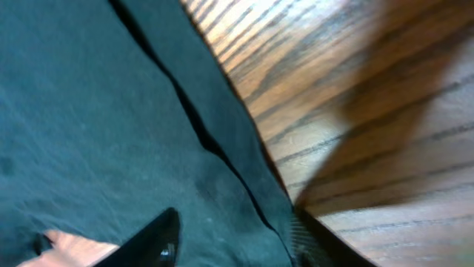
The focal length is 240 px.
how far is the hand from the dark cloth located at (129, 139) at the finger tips Roughly 6.0cm.
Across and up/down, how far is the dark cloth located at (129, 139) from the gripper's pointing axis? Left 4.9cm, up 2.2cm.
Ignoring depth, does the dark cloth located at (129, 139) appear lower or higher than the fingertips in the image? Higher.
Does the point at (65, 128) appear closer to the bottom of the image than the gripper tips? No.
